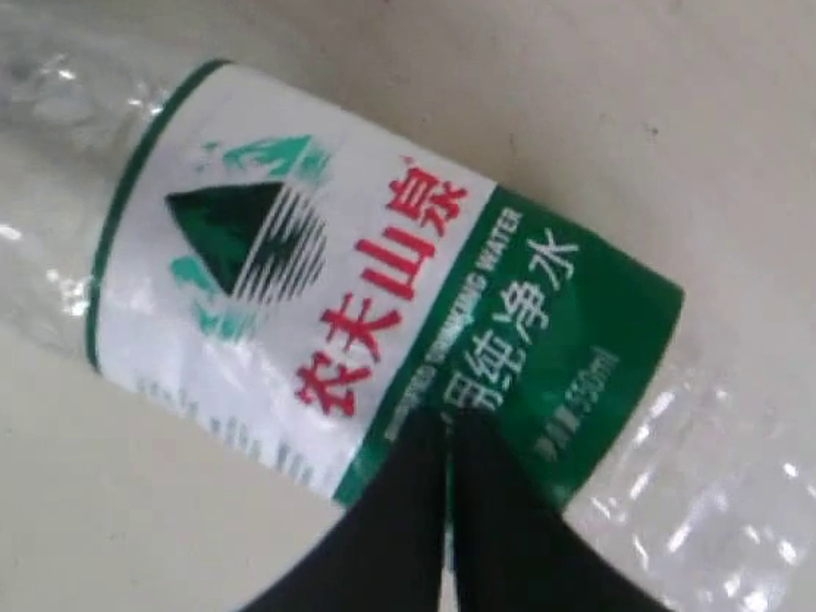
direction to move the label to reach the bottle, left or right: left
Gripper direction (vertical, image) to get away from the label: down.
